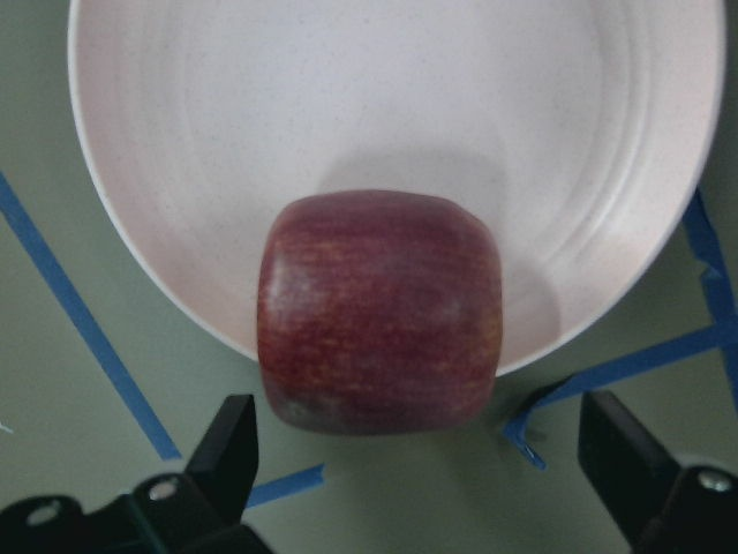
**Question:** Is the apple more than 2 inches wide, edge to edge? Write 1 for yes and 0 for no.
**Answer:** 1

